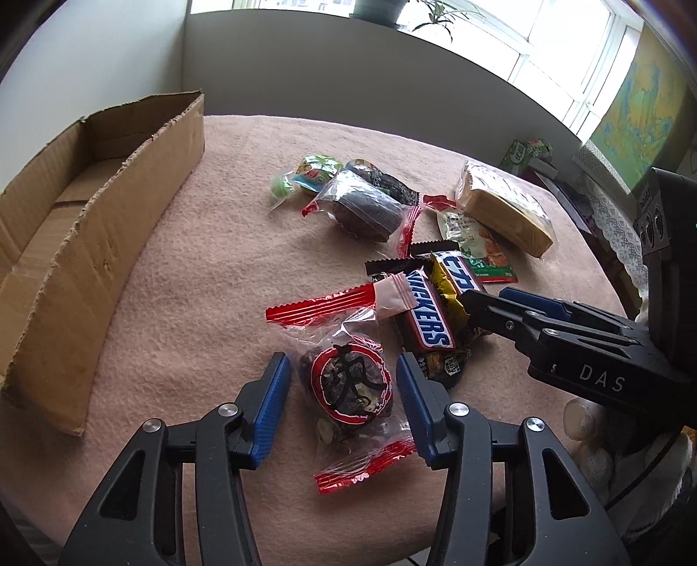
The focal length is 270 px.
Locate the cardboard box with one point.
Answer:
[109,227]

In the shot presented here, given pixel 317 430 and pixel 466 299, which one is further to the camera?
pixel 466 299

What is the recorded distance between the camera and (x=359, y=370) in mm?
99

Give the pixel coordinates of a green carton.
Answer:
(525,152)

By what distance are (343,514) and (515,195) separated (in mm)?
294

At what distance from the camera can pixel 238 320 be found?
126 mm

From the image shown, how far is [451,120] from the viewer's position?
0.680m

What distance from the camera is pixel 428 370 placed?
0.412ft

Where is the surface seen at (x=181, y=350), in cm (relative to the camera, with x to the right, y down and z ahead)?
(-7.8, 2.9, 10.9)

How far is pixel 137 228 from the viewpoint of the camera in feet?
0.389

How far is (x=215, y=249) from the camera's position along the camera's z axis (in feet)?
0.486

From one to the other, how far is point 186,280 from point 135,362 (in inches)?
2.14

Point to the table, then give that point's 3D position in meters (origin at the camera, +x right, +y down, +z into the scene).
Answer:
(183, 270), at (-0.092, -0.011, 0.133)

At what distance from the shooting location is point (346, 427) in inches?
3.63

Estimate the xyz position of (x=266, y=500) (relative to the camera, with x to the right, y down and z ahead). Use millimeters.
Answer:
(-32, 88, 82)

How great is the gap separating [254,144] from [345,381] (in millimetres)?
242

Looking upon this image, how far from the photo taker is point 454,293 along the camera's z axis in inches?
5.71

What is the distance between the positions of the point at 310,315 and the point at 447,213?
0.569 feet

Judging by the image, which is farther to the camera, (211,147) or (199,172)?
(211,147)

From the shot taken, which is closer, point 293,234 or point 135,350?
point 135,350
